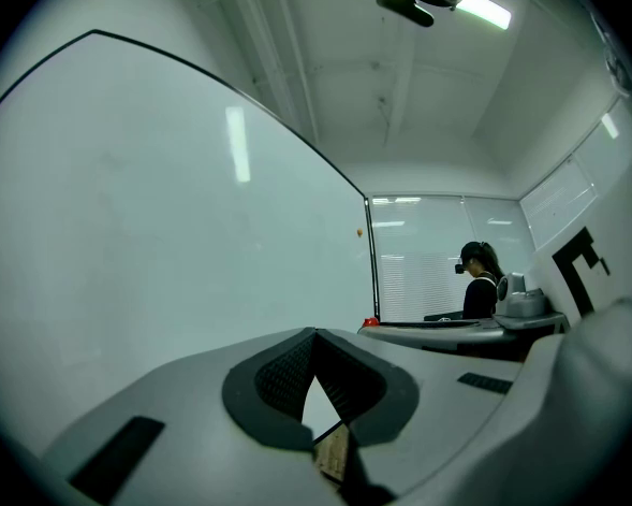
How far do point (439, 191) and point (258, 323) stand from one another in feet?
7.821

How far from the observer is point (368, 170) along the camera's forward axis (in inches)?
76.85

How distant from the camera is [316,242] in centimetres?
42.2

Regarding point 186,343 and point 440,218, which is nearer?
point 186,343

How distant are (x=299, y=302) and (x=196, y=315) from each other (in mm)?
202

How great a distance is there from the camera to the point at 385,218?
1792 millimetres

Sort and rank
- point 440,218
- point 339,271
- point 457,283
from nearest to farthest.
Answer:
1. point 339,271
2. point 457,283
3. point 440,218

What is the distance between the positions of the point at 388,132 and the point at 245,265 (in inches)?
102.31

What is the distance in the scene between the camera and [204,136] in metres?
0.227

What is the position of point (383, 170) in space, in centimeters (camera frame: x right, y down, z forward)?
(89.9, -109.4, 191.6)

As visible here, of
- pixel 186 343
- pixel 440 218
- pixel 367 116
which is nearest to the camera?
pixel 186 343

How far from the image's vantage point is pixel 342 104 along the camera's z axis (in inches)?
67.44

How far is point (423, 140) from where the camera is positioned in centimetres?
189.5

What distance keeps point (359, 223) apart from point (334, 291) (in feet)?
1.154

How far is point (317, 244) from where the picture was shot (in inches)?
16.69

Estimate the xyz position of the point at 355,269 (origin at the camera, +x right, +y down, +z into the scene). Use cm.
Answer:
(14.0, 5.7, 56.2)

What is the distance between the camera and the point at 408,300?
155.9cm

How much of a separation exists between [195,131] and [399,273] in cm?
187.2

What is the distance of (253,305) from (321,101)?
2.540 meters

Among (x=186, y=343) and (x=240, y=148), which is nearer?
(x=186, y=343)

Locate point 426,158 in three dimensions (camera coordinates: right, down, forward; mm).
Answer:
(1570, -1330, 1836)

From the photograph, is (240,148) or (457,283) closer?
(240,148)

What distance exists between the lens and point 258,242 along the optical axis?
29.1 centimetres
